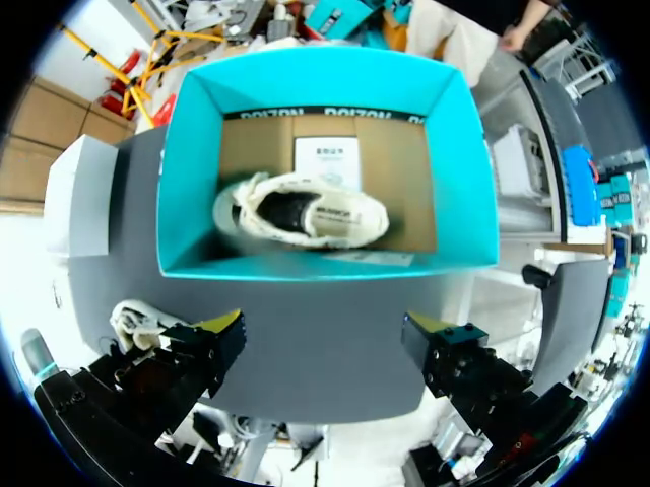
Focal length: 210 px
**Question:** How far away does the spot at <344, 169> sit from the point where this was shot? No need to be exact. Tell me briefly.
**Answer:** I'd estimate 35 cm.

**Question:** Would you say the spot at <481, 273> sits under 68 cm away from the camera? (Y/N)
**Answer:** Y

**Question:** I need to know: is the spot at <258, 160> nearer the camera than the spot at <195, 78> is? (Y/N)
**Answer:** N

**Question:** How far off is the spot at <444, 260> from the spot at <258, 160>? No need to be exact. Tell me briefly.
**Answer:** Approximately 33 cm.

